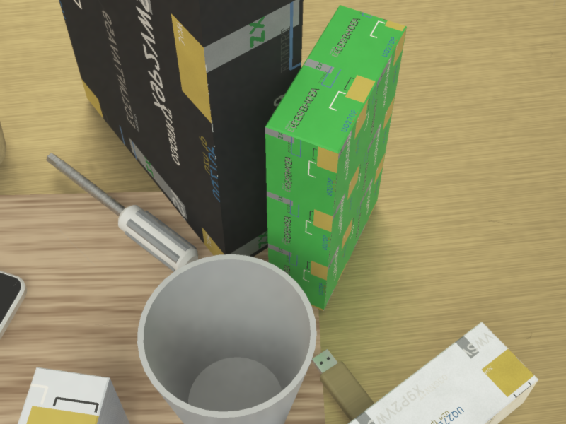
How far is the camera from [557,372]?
527mm

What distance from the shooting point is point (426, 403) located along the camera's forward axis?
47.5 cm

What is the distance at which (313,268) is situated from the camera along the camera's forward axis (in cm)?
50.9

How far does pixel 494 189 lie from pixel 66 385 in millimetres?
330

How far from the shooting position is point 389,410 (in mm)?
473

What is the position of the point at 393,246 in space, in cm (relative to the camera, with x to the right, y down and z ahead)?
(7.5, 2.3, 57.7)

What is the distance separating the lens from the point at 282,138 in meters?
0.418

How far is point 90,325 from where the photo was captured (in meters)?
0.543

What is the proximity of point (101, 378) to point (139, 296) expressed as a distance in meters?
0.127

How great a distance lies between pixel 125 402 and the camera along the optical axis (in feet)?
1.688

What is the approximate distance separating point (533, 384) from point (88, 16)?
1.131ft

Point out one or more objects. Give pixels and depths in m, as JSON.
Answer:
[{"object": "cup", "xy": [228, 340], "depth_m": 0.512}, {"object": "box", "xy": [330, 149], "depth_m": 0.409}]

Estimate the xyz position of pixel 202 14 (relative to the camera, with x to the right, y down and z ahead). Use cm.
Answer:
(-3.5, -8.6, 37.1)

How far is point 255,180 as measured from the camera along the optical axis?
1.641 feet

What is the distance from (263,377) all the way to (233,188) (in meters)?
0.119

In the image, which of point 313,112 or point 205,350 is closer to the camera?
point 313,112

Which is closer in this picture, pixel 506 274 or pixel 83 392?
pixel 83 392
